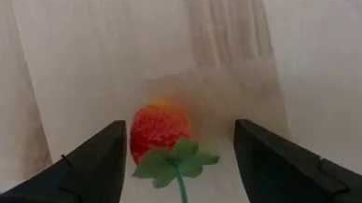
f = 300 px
In the gripper frame, how far must I translate up or down so I'm aligned with the small red stemmed strawberry at (160, 128)? Use a full sentence. Answer: In the gripper frame, the vertical correction needed to align with the small red stemmed strawberry at (160, 128) is 5 mm up.
lateral offset of the small red stemmed strawberry at (160, 128) from the gripper fingers? Use a full sentence. Answer: The TCP must translate sideways to align with the small red stemmed strawberry at (160, 128), by 7 mm to the left.
